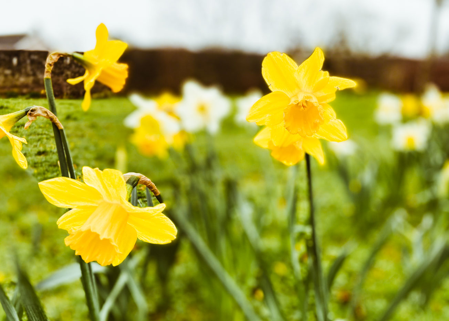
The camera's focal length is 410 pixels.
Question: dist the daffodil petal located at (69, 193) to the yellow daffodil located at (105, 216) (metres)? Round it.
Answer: 0.03 metres

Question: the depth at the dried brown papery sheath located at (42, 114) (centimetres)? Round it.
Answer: 27 centimetres

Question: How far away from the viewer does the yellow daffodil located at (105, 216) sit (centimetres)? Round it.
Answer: 26 centimetres

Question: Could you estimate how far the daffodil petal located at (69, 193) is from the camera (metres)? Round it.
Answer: 0.26 metres

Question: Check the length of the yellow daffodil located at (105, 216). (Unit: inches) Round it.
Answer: 4 inches

